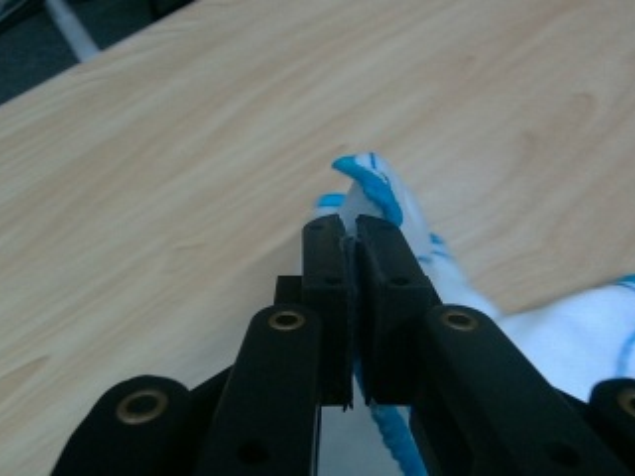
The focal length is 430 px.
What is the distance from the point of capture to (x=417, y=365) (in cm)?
8.0

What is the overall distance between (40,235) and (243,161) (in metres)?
0.116

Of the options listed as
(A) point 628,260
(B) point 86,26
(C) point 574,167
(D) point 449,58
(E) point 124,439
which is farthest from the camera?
(B) point 86,26

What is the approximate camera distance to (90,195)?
0.237 meters

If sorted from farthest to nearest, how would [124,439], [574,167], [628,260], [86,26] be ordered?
1. [86,26]
2. [574,167]
3. [628,260]
4. [124,439]

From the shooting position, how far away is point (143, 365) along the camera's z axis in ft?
0.600

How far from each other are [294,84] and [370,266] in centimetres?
20.2

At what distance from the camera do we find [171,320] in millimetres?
192

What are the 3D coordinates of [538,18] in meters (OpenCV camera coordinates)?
(0.136, -0.135, 0.266)

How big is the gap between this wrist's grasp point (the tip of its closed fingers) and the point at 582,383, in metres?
0.099

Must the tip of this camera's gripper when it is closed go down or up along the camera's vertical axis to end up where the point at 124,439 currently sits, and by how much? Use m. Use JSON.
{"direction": "down", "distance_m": 0.018}

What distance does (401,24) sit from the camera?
280mm

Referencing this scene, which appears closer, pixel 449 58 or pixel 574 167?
pixel 574 167

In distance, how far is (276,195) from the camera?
8.70 inches

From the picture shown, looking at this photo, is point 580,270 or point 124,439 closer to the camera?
point 124,439

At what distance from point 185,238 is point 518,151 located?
17.2 centimetres

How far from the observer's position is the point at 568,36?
0.255 meters

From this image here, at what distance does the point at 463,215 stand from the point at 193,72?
196 mm

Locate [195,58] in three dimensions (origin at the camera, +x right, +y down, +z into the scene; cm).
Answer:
(-8.3, -12.1, 28.8)

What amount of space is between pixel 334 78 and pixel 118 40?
4.556 feet

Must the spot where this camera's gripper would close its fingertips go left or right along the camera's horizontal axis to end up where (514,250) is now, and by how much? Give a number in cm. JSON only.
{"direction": "right", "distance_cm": 7.9}

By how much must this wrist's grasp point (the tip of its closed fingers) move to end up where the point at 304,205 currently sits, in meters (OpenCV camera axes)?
(-0.014, -0.024, 0.102)

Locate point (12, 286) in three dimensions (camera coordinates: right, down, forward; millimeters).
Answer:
(-153, 24, 212)

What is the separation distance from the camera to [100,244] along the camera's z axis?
0.218 m

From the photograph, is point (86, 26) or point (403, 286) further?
point (86, 26)

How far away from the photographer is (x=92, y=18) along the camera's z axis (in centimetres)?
145.2

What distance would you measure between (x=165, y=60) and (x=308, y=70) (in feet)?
0.337
